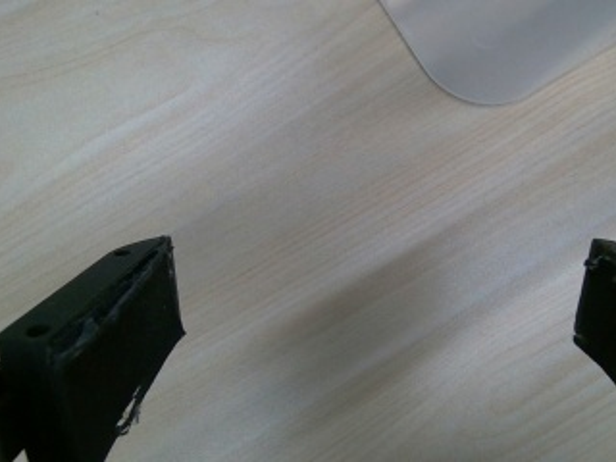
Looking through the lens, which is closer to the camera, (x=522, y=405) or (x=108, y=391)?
(x=108, y=391)

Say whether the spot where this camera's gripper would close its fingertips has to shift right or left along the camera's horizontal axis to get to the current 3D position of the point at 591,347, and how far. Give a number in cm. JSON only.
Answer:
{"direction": "right", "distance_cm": 4.3}

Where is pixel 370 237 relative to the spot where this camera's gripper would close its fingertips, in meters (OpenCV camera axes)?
(0.006, -0.005, 0.046)

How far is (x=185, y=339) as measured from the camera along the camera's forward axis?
0.16 meters

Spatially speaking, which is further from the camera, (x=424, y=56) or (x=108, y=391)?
(x=424, y=56)

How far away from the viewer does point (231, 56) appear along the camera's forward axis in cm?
16.7

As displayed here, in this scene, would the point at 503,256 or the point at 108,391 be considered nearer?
the point at 108,391

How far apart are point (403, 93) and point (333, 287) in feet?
0.27

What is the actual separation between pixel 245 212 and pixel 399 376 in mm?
85

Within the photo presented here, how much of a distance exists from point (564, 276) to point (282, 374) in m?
0.11

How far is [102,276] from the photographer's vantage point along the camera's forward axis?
7.7 centimetres

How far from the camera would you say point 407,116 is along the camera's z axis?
16.2 centimetres

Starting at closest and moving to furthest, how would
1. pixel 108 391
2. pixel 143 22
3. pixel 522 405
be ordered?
pixel 108 391 → pixel 522 405 → pixel 143 22

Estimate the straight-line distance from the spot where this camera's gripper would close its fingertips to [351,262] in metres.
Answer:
0.05

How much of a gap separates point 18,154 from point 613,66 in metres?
0.24

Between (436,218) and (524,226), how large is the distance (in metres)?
0.04

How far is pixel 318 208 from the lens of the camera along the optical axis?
160 millimetres

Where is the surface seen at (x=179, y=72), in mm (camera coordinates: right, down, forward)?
(-50, -62, 168)

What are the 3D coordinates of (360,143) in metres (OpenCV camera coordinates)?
(0.021, -0.034, 0.162)

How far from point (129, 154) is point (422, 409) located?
0.15 meters

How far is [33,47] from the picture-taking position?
0.563 ft

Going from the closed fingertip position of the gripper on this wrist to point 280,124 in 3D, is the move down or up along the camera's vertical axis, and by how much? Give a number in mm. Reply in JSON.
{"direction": "up", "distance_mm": 49}

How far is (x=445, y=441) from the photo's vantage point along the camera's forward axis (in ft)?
0.49

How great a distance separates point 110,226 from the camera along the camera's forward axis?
0.16 m

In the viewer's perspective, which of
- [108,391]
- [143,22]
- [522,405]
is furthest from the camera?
[143,22]

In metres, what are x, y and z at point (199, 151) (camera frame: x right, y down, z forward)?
(-0.042, -0.031, 0.165)

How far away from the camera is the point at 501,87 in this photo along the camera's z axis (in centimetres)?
16.0
